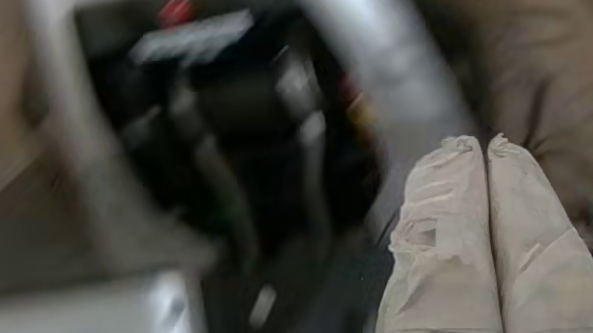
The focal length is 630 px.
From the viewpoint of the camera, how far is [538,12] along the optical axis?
2.864ft

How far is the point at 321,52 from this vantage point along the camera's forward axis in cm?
73.5

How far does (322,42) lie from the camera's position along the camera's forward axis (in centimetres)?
72.7

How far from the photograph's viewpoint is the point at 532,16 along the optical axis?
879mm

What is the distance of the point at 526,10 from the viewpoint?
34.50 inches
